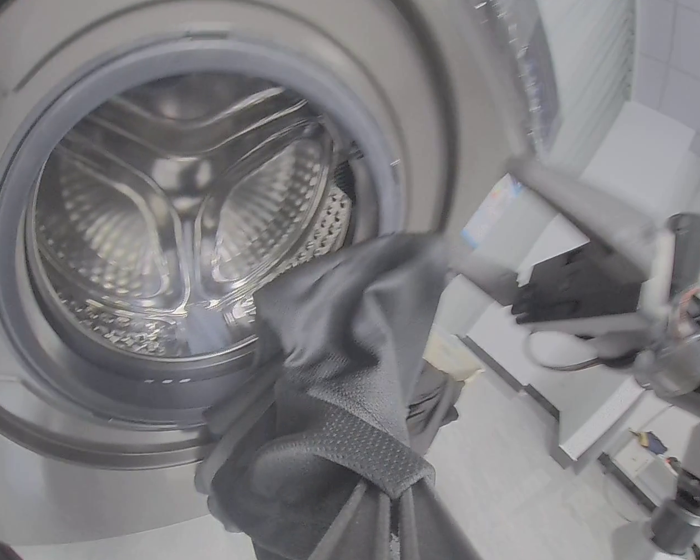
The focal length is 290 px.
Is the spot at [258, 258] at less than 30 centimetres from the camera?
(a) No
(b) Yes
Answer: a
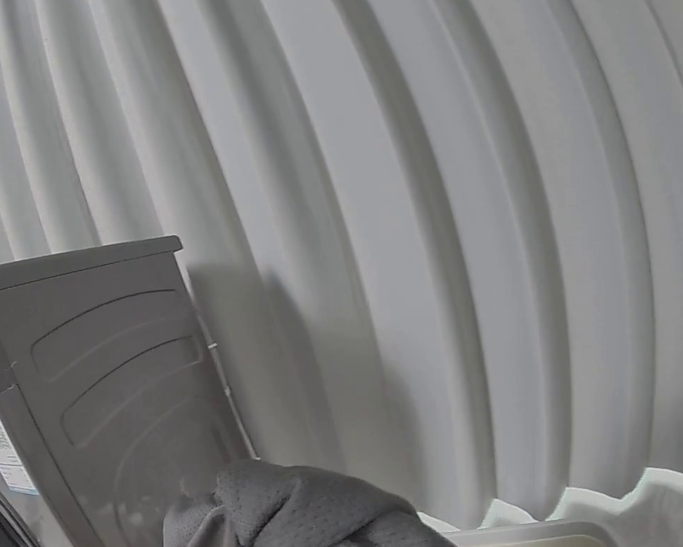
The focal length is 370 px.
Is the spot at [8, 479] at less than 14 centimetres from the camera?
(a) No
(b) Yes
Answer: a
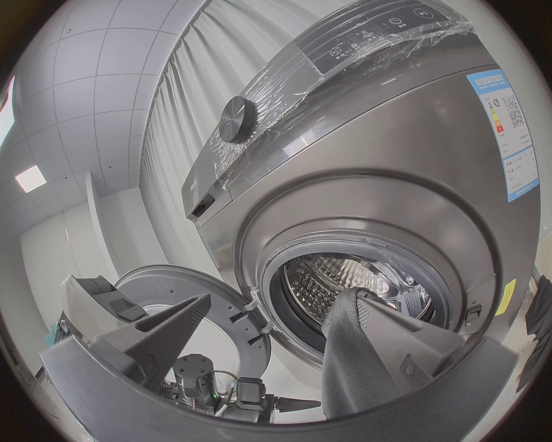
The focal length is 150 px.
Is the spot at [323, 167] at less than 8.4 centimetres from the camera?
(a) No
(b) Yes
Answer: a
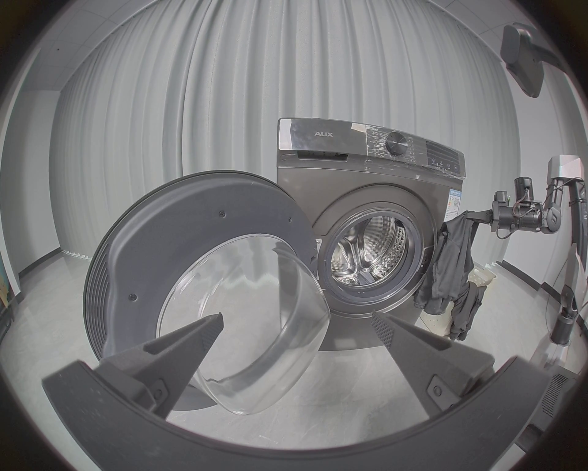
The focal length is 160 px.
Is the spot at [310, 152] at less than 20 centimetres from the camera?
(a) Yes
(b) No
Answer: b
